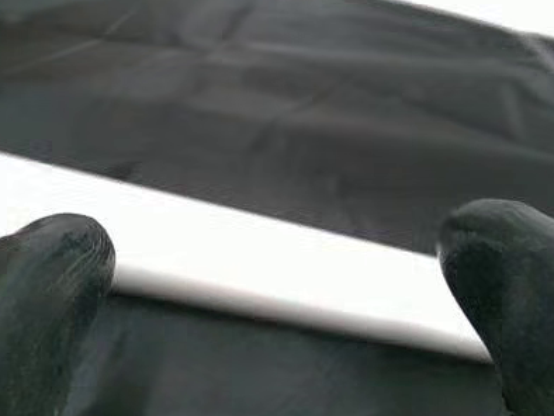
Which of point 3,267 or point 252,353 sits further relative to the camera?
point 252,353

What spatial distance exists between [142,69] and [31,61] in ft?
0.180

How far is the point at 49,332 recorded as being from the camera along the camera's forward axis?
0.072 meters

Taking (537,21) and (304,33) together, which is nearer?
(304,33)

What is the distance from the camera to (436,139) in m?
0.298

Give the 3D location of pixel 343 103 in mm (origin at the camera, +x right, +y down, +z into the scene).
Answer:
(36, -57, 310)

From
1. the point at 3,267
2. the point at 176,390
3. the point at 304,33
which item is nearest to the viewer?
the point at 3,267

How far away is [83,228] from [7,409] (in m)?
0.034

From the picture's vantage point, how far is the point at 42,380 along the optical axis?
0.072 metres

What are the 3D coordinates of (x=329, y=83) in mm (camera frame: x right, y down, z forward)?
(31, -73, 333)

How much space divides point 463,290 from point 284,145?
0.534ft

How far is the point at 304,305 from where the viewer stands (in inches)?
6.41

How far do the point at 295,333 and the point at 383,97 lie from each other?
20.4cm

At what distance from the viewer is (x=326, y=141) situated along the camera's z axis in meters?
0.267

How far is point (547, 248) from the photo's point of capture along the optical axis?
7.9 cm

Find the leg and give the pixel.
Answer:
[204, 246]

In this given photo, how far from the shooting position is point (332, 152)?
25.9cm

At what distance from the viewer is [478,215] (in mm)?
95
